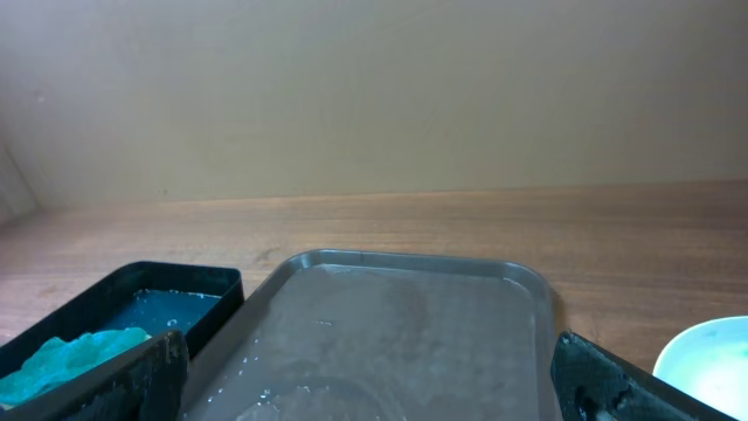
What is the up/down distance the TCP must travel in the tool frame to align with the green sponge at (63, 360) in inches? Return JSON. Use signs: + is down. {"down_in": 7.5}
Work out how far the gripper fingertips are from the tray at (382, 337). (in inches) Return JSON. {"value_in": 10.4}
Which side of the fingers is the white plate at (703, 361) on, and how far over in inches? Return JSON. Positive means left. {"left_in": -8.0}
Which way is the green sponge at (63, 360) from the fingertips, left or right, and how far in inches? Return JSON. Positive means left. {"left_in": 10.8}
